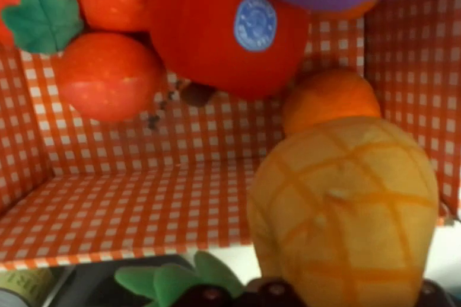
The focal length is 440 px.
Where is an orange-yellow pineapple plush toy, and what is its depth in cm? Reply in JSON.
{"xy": [347, 220], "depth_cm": 11.9}
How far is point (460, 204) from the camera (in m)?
0.209
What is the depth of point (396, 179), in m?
0.122
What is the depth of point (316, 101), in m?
0.242
